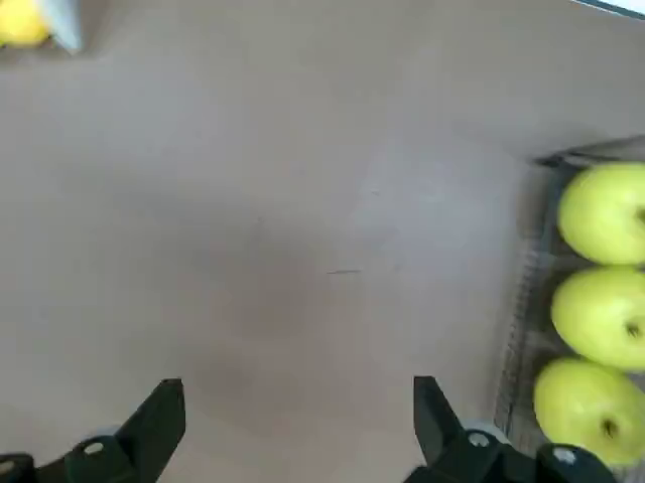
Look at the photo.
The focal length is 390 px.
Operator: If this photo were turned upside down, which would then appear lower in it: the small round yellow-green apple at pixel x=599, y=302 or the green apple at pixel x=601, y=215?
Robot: The green apple
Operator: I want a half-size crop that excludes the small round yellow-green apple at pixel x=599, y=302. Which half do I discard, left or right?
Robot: Right
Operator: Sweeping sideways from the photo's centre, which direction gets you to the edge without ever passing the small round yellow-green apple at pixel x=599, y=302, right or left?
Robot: Left
